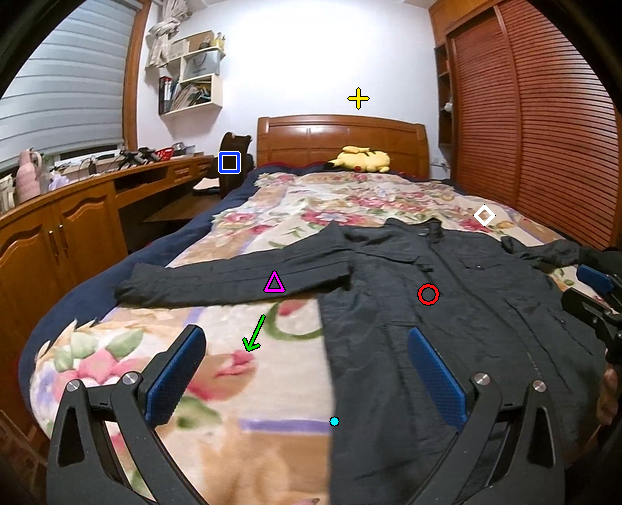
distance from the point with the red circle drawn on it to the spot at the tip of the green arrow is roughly 26.6cm
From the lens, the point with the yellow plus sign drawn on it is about 161.4cm away.
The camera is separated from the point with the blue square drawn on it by 119.1cm.
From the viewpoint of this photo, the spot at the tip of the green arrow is 25.2cm away.
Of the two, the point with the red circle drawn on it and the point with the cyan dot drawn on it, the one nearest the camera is the point with the cyan dot drawn on it.
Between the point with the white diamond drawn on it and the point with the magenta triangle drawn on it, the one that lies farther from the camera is the point with the white diamond drawn on it.
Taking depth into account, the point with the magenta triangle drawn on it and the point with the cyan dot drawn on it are 25.7cm apart.
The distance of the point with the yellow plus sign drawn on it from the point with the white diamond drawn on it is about 146.3cm.
